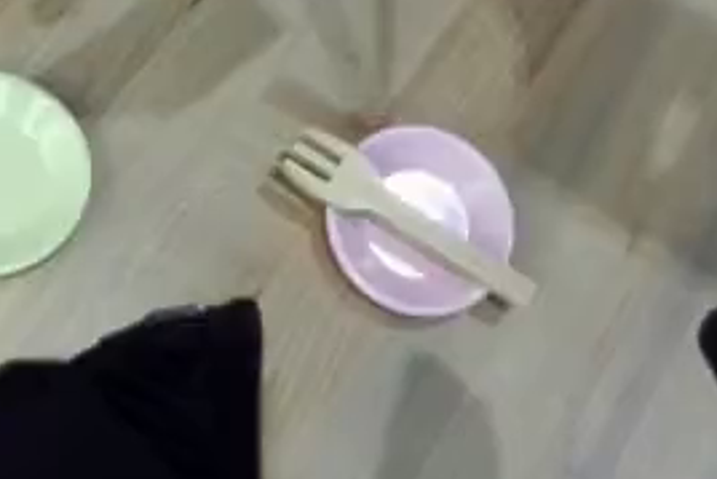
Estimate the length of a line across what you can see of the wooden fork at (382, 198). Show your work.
True size ~ 10.8 cm
Endpoints: (289, 148), (529, 278)
Apparent size = sqrt((529 - 289)**2 + (278 - 148)**2) = 273 px
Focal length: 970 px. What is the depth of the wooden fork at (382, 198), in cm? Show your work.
Distance = focal length * true size / apparent size = 970 * 10.8 / 273 = 38.4 cm
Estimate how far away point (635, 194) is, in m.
0.427
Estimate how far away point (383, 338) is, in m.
0.388
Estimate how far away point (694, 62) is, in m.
0.449
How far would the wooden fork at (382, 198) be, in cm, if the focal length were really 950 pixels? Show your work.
Distance = focal length * true size / apparent size = 950 * 10.8 / 273 = 37.6 cm
